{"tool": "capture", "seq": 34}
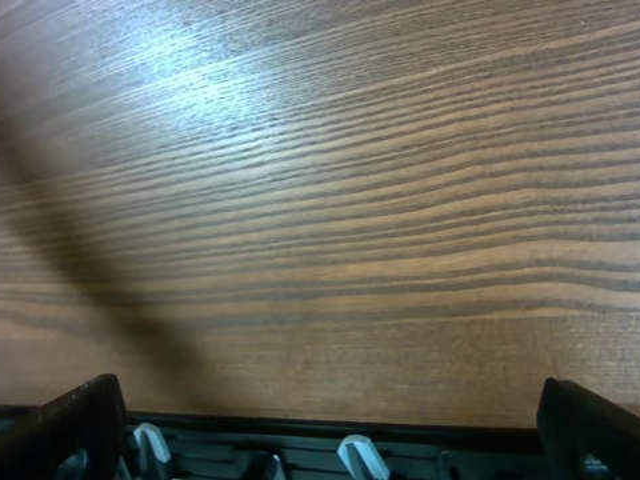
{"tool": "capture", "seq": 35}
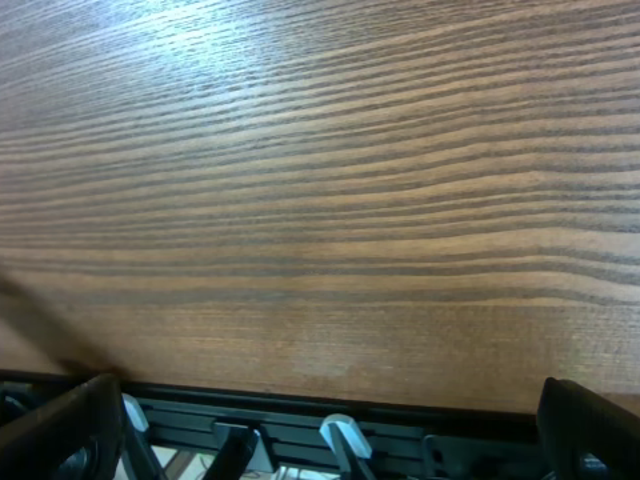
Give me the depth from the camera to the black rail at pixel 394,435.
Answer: Depth: 11.6 in.
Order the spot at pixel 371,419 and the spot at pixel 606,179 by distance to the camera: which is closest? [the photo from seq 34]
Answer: The spot at pixel 606,179 sits closer.
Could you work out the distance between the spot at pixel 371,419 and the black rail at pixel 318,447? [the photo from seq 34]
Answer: ~1.8 in
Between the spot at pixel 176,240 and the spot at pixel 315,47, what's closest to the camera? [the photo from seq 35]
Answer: Closer: the spot at pixel 315,47
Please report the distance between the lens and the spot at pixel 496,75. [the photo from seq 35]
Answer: Estimated at 7.7 in.
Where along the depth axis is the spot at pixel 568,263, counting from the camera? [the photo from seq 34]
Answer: About 9.2 in from the camera.
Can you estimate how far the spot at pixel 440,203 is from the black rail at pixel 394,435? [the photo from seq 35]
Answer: roughly 6.6 in
